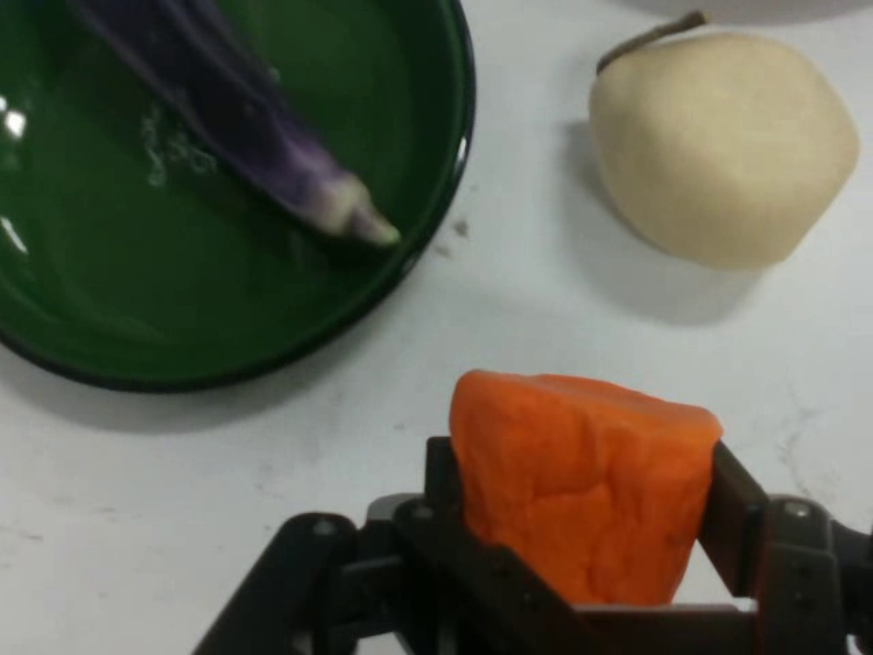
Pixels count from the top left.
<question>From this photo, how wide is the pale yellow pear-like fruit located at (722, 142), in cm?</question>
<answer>About 9.4 cm, judging by the image.</answer>
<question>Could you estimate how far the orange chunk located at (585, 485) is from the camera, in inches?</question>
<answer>I'd estimate 6.2 in.</answer>
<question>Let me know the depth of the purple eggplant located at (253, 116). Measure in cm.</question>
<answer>Depth: 30.7 cm.</answer>
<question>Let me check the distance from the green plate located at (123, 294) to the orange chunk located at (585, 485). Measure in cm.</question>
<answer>It comes to 23.6 cm.</answer>
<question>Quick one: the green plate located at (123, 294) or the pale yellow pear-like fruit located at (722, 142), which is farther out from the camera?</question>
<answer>The green plate, by depth.</answer>
